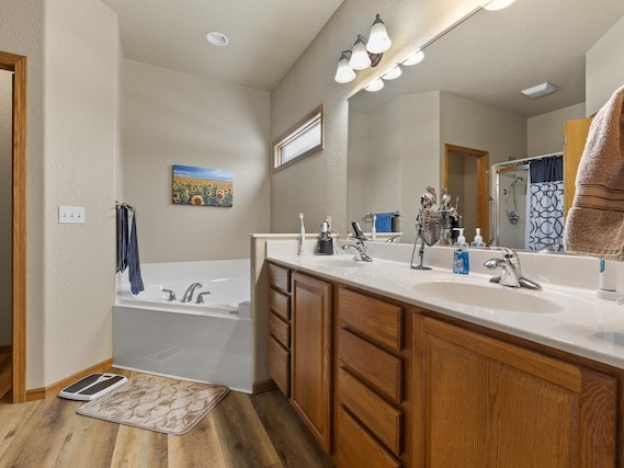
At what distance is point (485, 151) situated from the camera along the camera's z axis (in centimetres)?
125

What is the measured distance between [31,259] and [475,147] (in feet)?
8.22

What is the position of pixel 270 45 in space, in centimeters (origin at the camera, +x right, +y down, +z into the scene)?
(-37, -167, 267)

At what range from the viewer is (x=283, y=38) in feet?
8.42

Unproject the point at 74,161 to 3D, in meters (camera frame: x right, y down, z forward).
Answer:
(-1.57, -0.48, 2.01)

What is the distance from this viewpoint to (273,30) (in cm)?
246

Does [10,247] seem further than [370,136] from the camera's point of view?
Yes

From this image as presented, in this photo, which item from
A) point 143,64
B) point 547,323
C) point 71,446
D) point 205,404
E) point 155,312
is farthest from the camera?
point 143,64

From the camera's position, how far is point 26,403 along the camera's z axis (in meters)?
1.77

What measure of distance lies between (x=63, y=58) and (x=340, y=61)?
1.79m

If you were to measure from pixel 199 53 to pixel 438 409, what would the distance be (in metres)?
3.27

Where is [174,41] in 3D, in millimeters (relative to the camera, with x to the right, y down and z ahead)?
(-1196, -1689, 2651)

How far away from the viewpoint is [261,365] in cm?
190

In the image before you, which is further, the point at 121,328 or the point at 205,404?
the point at 121,328

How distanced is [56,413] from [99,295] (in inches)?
29.2

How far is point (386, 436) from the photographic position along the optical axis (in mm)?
868

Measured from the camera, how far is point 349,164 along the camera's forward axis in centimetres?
209

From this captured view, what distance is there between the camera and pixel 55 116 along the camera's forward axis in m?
1.91

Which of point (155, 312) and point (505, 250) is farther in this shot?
point (155, 312)

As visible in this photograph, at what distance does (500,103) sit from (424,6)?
72 centimetres

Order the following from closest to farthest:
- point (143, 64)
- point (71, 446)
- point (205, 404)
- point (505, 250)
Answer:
1. point (505, 250)
2. point (71, 446)
3. point (205, 404)
4. point (143, 64)

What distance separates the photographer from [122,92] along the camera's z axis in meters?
2.81

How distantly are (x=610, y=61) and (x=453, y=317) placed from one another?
0.92 meters
